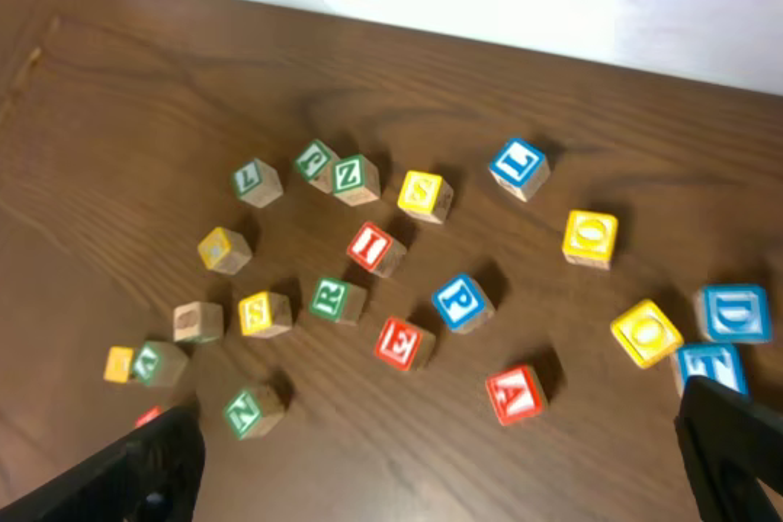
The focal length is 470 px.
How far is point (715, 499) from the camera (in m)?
0.083
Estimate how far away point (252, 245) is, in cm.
45.0
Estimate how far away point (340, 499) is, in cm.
36.0
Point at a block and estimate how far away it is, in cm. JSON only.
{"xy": [647, 333], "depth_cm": 28.1}
